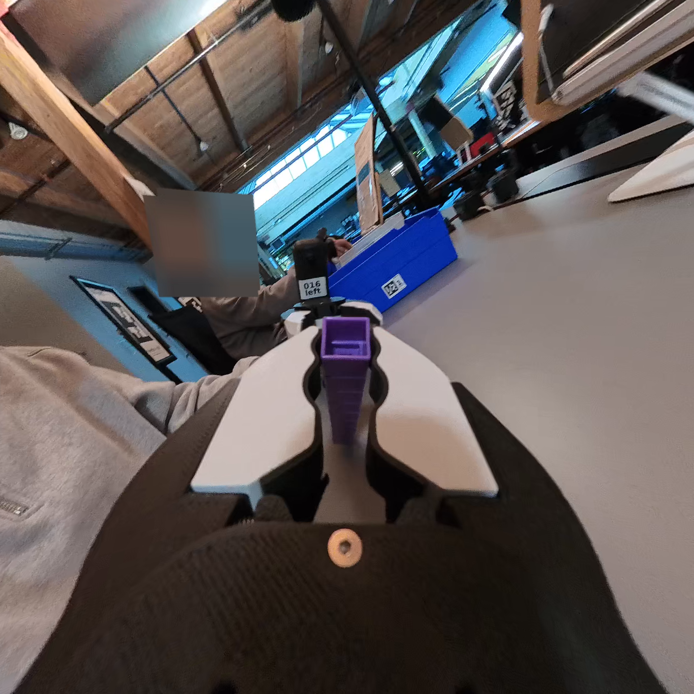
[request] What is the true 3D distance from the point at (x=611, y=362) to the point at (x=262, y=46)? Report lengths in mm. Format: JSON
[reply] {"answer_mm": 5537}
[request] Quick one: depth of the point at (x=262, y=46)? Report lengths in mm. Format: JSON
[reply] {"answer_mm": 3830}
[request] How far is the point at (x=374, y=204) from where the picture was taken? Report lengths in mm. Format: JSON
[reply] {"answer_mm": 1316}
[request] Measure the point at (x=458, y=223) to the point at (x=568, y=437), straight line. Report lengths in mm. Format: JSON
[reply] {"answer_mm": 785}
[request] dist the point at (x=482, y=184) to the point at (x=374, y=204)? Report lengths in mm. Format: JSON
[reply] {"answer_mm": 660}
